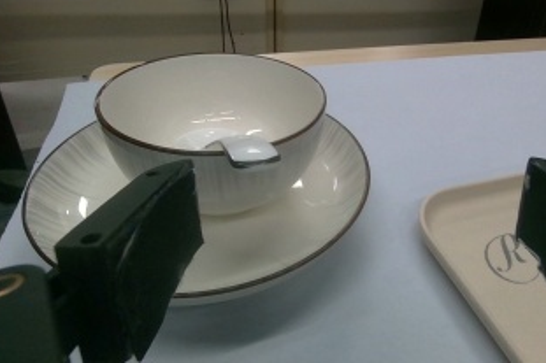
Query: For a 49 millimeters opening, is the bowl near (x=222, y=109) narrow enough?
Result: No
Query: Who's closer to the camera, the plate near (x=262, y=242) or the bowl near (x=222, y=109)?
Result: The plate
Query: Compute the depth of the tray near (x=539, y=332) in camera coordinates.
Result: 175 millimeters
